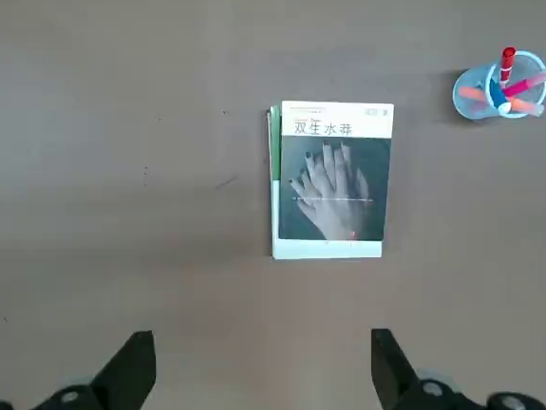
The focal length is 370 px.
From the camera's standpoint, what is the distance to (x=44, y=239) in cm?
62.6

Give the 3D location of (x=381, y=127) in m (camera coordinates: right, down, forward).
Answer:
(0.161, -0.115, 0.540)

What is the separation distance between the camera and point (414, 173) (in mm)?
613

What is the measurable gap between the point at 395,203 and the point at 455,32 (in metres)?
0.291

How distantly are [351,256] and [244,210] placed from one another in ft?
0.633

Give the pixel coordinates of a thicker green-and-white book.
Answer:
[274, 187]

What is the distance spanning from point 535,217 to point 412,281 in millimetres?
242

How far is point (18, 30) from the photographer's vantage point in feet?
1.869

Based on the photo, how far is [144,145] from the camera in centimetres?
60.1

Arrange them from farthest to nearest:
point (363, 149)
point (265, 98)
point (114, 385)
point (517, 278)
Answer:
1. point (517, 278)
2. point (265, 98)
3. point (363, 149)
4. point (114, 385)

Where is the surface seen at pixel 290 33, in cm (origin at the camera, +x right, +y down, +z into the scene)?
(2.7, -27.0, 57.3)

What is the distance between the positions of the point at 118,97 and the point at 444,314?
67.1 cm

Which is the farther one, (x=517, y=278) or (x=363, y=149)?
(x=517, y=278)

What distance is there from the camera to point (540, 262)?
0.638 m

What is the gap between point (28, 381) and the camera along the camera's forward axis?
66.8 cm

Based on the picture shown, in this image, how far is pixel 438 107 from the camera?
59.4 cm

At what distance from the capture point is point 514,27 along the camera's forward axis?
0.572 meters

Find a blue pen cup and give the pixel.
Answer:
[500, 89]

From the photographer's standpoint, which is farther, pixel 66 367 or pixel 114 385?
pixel 66 367
